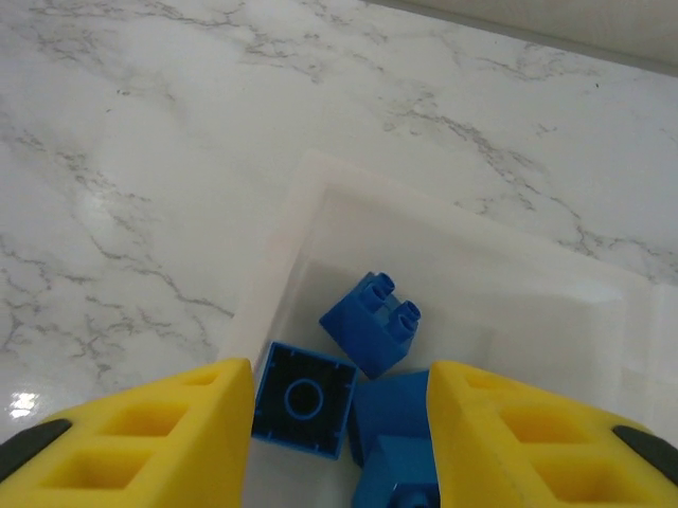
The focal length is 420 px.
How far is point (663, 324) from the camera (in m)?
0.13
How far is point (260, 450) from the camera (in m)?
0.17
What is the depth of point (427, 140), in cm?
23.1
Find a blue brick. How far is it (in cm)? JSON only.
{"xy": [389, 404], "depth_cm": 15.0}
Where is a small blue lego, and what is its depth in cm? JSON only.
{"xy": [373, 325], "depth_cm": 16.7}
